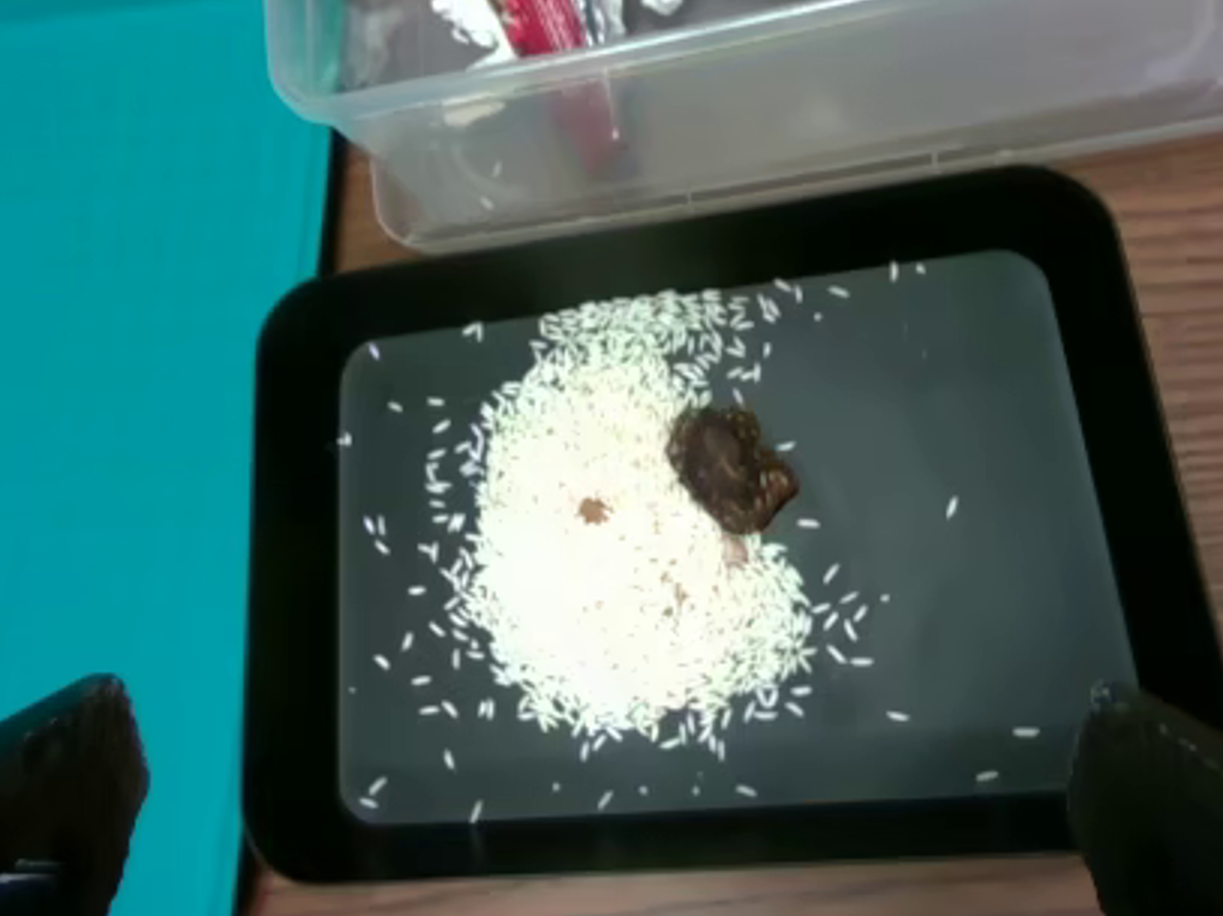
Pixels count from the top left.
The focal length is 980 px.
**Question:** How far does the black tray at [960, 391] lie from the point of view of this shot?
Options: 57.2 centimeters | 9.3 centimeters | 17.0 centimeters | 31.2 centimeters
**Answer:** 31.2 centimeters

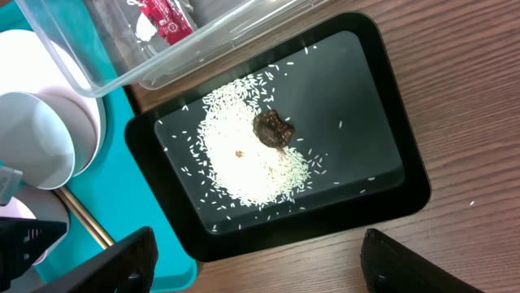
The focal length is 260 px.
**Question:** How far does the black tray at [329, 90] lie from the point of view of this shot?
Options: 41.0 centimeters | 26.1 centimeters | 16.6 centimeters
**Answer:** 26.1 centimeters

